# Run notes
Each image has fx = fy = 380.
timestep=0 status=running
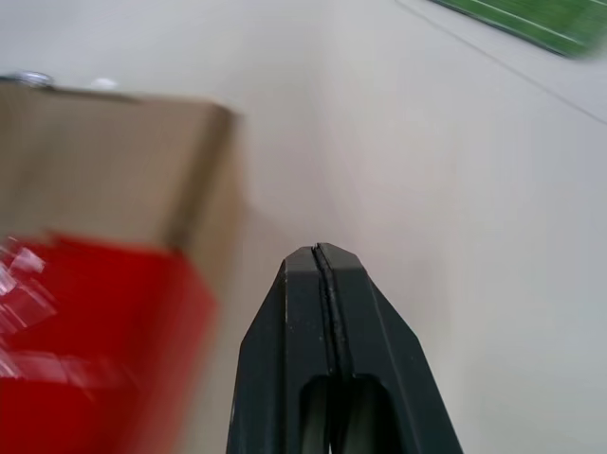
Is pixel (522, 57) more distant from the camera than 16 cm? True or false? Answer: true
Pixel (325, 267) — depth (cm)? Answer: 7.5 cm
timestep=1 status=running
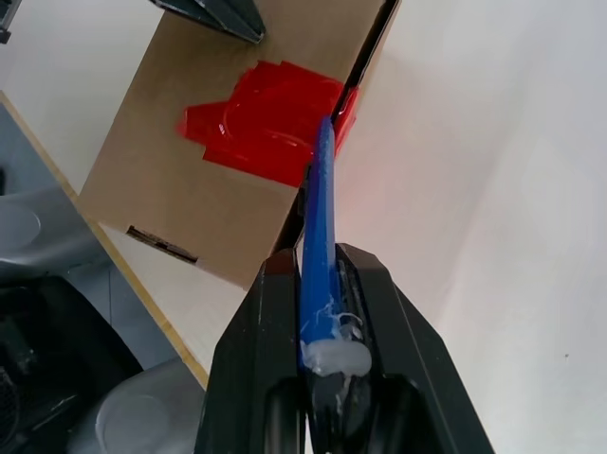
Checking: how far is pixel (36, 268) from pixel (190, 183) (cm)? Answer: 39.0 cm
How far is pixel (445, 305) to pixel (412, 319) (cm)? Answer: 14.2 cm
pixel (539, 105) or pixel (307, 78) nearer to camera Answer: pixel (307, 78)
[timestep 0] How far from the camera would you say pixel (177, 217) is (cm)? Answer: 10.3 cm
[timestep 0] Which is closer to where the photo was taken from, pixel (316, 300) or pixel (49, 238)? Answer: pixel (316, 300)
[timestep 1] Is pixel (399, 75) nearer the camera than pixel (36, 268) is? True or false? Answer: true
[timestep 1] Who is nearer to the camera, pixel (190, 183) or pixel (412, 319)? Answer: pixel (412, 319)
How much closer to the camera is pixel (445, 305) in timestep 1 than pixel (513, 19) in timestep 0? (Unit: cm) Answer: 4.5 cm
